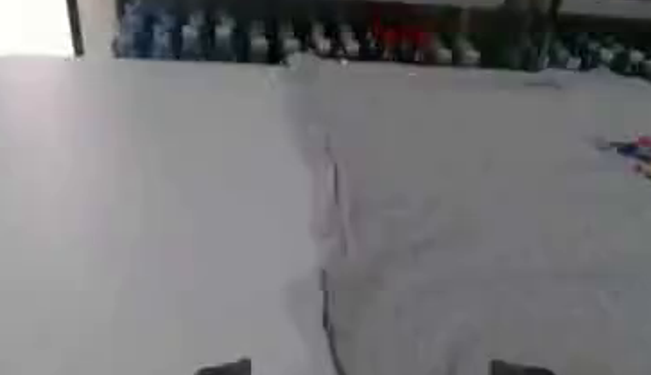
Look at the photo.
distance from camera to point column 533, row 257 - 36.7 centimetres
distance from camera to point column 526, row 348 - 29.4 centimetres
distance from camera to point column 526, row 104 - 59.0 centimetres
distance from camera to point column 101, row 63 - 58.5 centimetres
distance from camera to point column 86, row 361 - 26.7 centimetres
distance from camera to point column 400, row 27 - 146.4 centimetres
